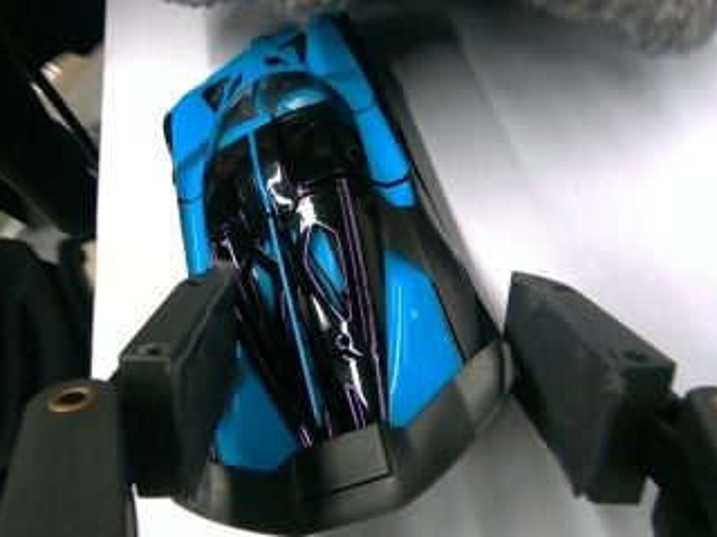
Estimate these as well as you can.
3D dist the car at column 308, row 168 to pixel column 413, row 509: 76 mm
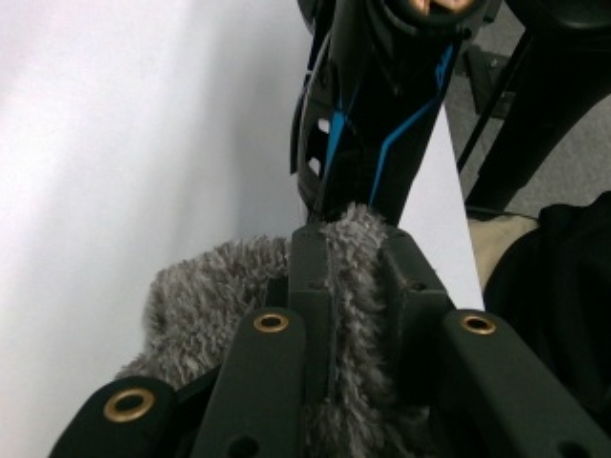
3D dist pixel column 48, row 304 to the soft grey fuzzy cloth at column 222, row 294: 84 mm
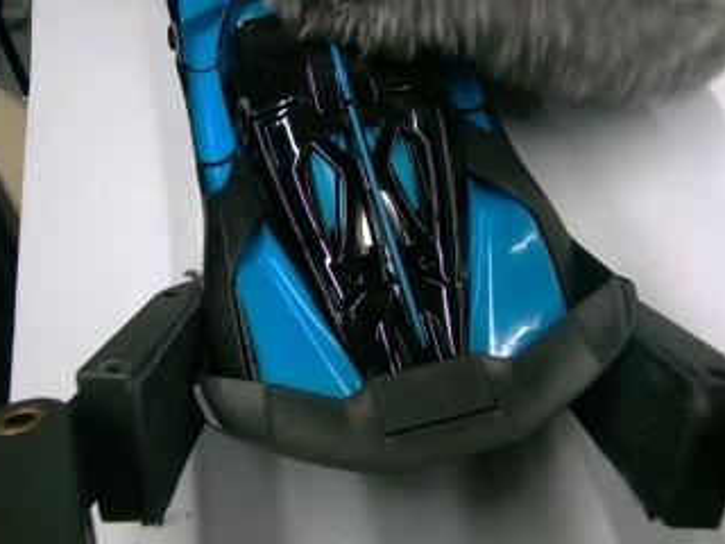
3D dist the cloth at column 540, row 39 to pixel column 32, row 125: 130 mm
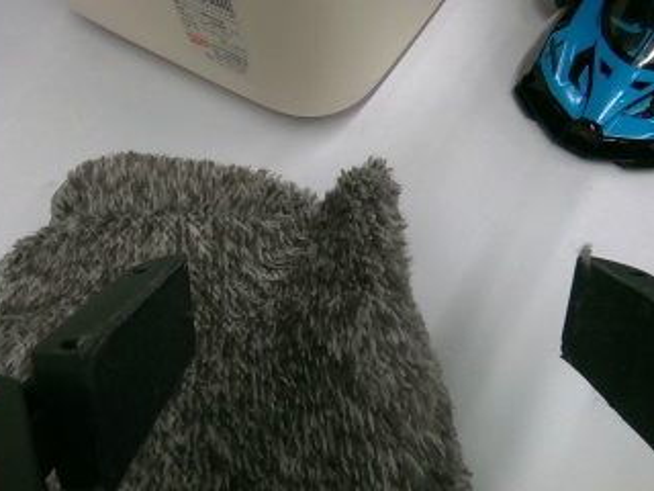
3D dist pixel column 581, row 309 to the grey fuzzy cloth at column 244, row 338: 83 mm
